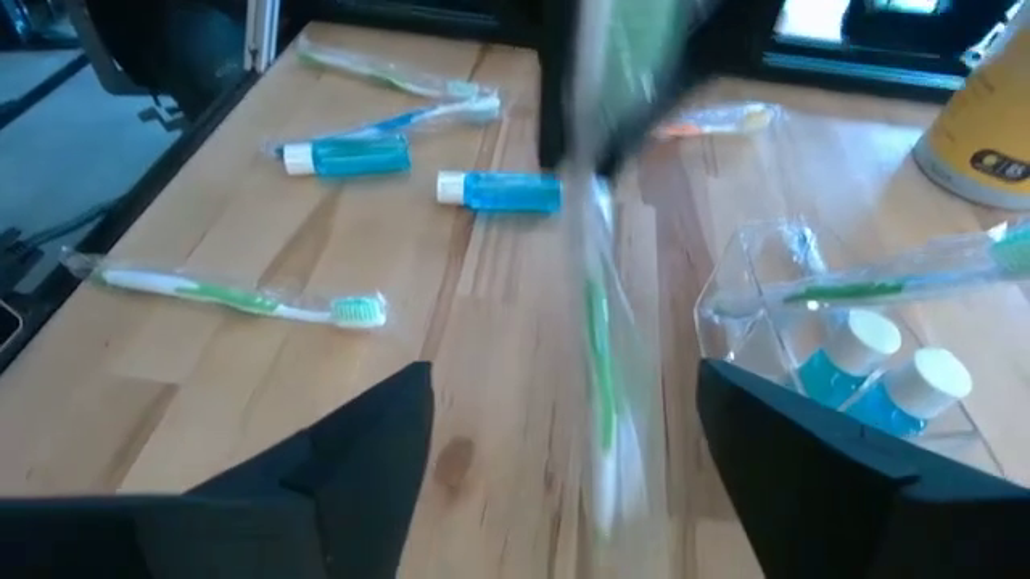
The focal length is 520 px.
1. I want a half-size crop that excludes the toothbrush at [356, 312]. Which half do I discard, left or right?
left
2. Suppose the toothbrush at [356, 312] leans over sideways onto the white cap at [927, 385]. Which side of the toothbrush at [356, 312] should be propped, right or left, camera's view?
right
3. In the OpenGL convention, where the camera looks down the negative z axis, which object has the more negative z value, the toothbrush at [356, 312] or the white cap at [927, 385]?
the toothbrush
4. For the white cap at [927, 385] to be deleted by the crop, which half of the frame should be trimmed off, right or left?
right
